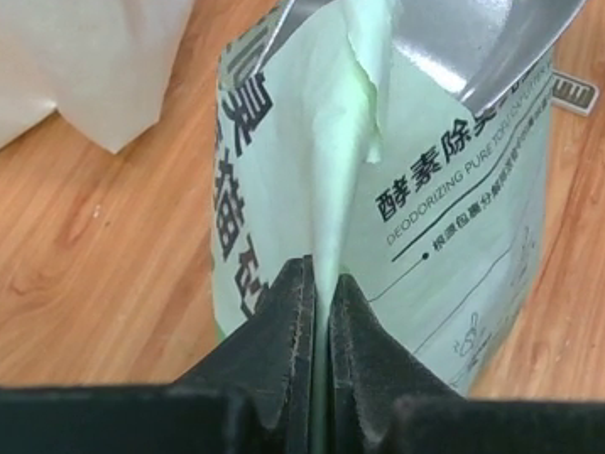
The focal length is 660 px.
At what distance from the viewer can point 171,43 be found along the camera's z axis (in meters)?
0.422

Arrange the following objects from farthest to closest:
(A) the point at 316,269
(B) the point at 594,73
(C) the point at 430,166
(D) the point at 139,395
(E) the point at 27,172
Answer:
(E) the point at 27,172, (B) the point at 594,73, (C) the point at 430,166, (A) the point at 316,269, (D) the point at 139,395

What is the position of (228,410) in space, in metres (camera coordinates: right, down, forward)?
(-0.004, 0.010, 0.038)

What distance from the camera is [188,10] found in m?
0.445

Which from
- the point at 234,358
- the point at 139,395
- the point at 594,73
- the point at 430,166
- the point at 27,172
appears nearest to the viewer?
the point at 139,395

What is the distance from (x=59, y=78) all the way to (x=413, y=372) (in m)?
0.335

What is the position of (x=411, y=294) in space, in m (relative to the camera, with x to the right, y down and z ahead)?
(0.033, 0.020, 0.199)

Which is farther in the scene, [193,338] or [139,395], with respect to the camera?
[193,338]

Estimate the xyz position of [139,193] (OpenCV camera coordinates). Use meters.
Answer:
(-0.111, -0.023, 0.452)

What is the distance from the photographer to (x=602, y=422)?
0.109 feet

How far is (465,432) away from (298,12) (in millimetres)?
178

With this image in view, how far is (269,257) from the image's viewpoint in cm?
17.6

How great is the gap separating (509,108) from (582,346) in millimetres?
218

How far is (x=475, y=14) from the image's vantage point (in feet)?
0.720

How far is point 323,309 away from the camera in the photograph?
11.7cm

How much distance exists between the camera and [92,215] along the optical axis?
45.0 cm

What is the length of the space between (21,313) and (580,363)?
1.111ft

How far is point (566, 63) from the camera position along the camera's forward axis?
450mm

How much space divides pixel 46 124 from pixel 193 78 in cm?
11.3

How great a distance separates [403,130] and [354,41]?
0.120 ft

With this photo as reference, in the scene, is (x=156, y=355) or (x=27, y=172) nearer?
(x=156, y=355)

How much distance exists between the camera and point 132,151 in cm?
46.8
